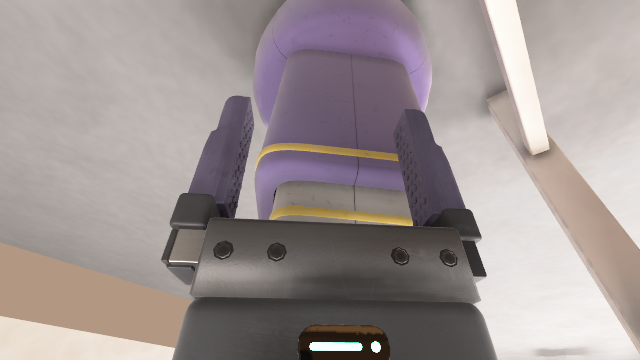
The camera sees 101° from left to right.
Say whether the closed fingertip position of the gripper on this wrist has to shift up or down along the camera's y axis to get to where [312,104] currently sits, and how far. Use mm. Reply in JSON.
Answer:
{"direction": "up", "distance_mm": 82}

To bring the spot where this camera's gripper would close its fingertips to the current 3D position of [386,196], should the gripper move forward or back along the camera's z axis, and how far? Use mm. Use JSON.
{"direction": "forward", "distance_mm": 205}

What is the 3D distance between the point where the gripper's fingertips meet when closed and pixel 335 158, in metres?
0.198

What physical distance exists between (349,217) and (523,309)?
280.1 centimetres

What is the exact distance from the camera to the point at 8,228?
5.229ft

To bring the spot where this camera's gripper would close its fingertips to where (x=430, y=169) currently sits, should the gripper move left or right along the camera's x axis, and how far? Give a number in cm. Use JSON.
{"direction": "right", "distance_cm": 3.9}

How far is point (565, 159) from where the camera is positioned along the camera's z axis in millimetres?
576

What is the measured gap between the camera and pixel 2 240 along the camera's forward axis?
1727 millimetres

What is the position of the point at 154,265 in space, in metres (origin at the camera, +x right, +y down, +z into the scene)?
(-1.194, 0.617, 1.923)

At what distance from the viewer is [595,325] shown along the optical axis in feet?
8.258

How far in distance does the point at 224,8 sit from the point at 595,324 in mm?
3796

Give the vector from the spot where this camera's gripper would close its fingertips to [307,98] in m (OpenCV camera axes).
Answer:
(-0.022, -0.094, 0.278)

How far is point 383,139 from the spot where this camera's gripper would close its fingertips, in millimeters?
247

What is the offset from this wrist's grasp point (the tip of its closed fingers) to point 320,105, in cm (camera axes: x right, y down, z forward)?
(-0.2, -8.0, 26.9)

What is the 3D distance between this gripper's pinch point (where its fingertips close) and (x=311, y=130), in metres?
0.231

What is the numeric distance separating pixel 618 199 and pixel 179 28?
1739mm

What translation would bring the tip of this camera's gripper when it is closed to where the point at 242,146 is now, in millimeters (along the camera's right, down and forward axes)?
(-33, 17, -23)

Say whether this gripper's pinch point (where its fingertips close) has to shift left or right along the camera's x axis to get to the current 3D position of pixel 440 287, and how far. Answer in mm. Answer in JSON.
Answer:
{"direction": "right", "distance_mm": 26}

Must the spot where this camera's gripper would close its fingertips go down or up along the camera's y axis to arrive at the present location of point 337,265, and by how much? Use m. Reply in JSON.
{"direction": "down", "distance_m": 0.051}

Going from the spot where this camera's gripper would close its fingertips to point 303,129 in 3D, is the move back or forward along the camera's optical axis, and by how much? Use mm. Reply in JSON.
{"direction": "forward", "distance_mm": 228}
